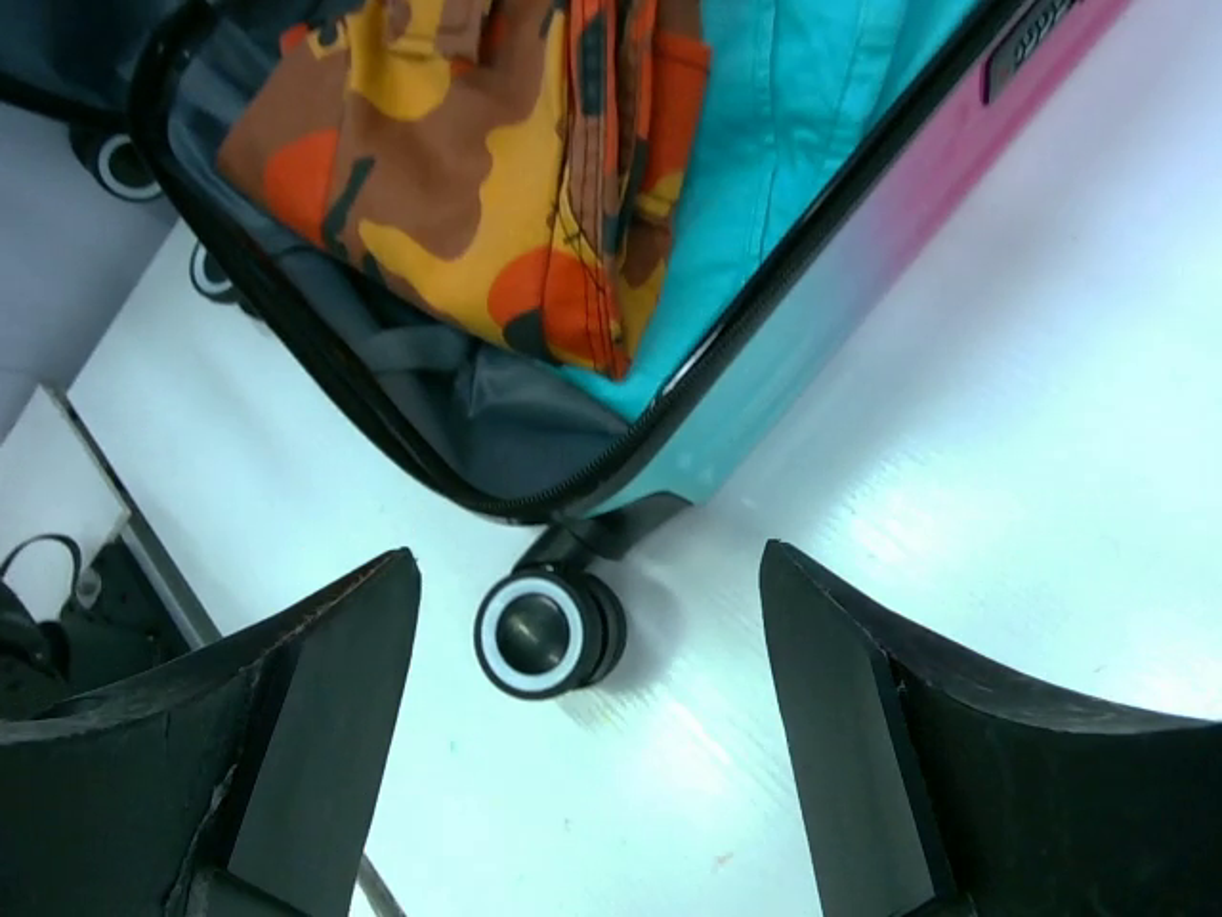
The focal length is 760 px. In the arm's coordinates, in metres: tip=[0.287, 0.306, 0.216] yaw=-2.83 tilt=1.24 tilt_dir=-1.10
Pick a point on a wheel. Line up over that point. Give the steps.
Wheel: at (548, 625)
Spot straight below the gripper: (801, 644)
Offset right in the image: about -0.091 m
Offset up in the image: about 0.009 m
Image right, in the arm's axes = (cos(yaw), sin(yaw)) = (cos(-2.83), sin(-2.83)) = (-0.952, -0.307)
Image up, in the arm's axes = (-sin(yaw), cos(yaw)) = (0.307, -0.952)
Move = offset right * image right + offset up * image up = -0.091 * (-0.952, -0.307) + 0.009 * (0.307, -0.952) = (0.089, 0.019) m
Goal = tip + move = (0.287, 0.306) + (0.089, 0.019) = (0.376, 0.325) m
Distance to move = sqrt(0.089^2 + 0.019^2) = 0.091 m
Lined up before the move (within 0.02 m)? 0.091 >= 0.02, so no
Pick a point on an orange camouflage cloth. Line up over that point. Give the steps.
Orange camouflage cloth: at (485, 153)
Spot straight below the gripper: (801, 644)
Offset right in the image: about -0.086 m
Offset up in the image: about 0.193 m
Image right, in the arm's axes = (cos(yaw), sin(yaw)) = (cos(-2.83), sin(-2.83)) = (-0.952, -0.307)
Image up, in the arm's axes = (-sin(yaw), cos(yaw)) = (0.307, -0.952)
Move = offset right * image right + offset up * image up = -0.086 * (-0.952, -0.307) + 0.193 * (0.307, -0.952) = (0.141, -0.157) m
Goal = tip + move = (0.287, 0.306) + (0.141, -0.157) = (0.428, 0.149) m
Distance to move = sqrt(0.141^2 + (-0.157)^2) = 0.211 m
Lined up before the move (within 0.02 m)? 0.211 >= 0.02, so no
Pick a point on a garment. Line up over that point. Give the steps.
Garment: at (808, 71)
Spot straight below the gripper: (801, 644)
Offset right in the image: about 0.043 m
Offset up in the image: about 0.195 m
Image right, in the arm's axes = (cos(yaw), sin(yaw)) = (cos(-2.83), sin(-2.83)) = (-0.952, -0.307)
Image up, in the arm's axes = (-sin(yaw), cos(yaw)) = (0.307, -0.952)
Move = offset right * image right + offset up * image up = 0.043 * (-0.952, -0.307) + 0.195 * (0.307, -0.952) = (0.019, -0.199) m
Goal = tip + move = (0.287, 0.306) + (0.019, -0.199) = (0.306, 0.107) m
Distance to move = sqrt(0.019^2 + (-0.199)^2) = 0.200 m
Lined up before the move (within 0.02 m)? 0.200 >= 0.02, so no
